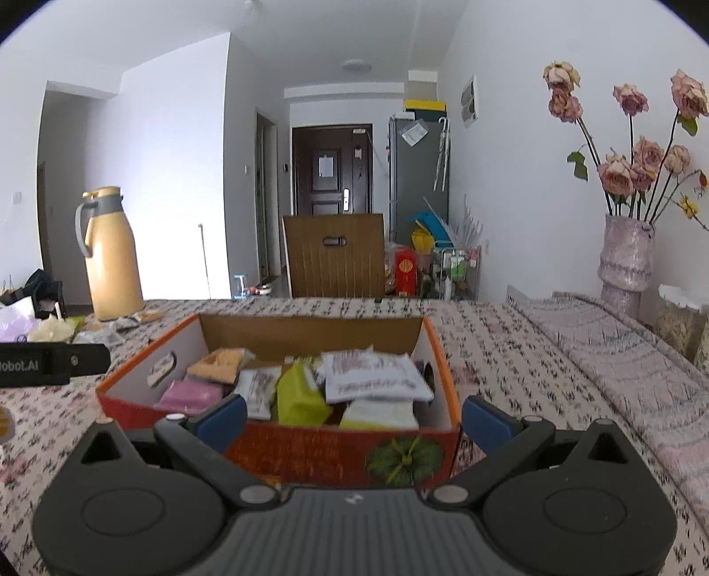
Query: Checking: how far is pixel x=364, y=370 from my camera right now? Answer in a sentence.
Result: Looking through the camera, pixel x=364, y=370 is about 0.27 metres away.
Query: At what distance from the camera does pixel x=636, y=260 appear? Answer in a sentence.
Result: The camera depth at pixel x=636, y=260 is 0.47 metres.
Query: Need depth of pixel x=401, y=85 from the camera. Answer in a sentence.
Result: From where the picture was taken, pixel x=401, y=85 is about 3.61 metres away.
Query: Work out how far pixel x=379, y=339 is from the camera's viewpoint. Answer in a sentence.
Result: Looking through the camera, pixel x=379, y=339 is about 0.43 metres away.
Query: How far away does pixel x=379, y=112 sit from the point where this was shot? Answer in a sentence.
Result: The estimated depth of pixel x=379, y=112 from the camera is 4.03 metres.
